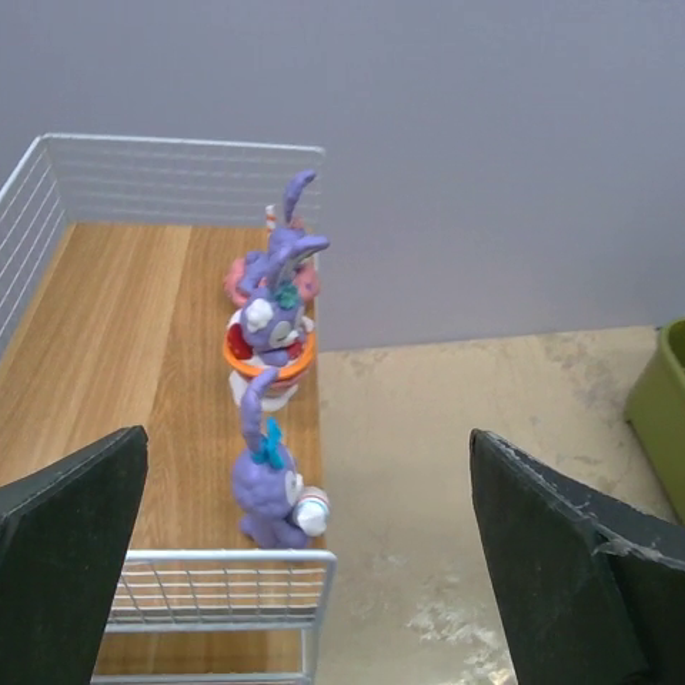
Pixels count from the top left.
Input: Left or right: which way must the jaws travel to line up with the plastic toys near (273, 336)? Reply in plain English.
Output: To grasp the plastic toys near (273, 336), the jaws have to slide left.
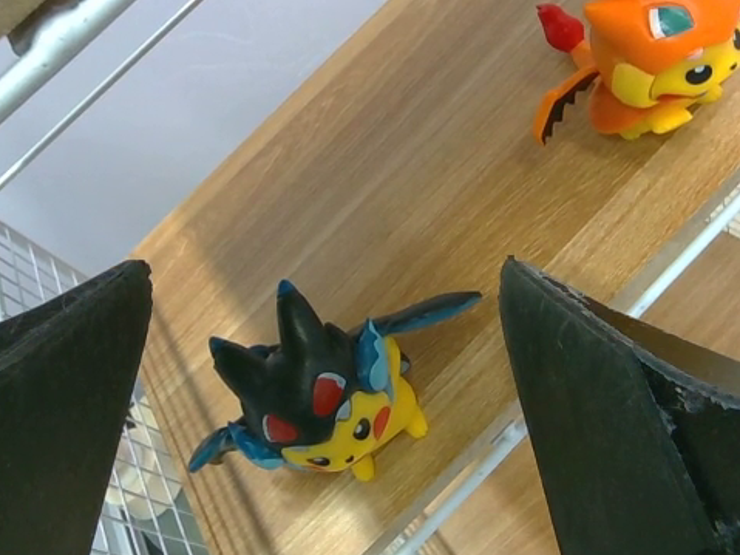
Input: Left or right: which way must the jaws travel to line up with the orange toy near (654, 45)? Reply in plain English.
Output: To grasp the orange toy near (654, 45), the jaws have to slide right.
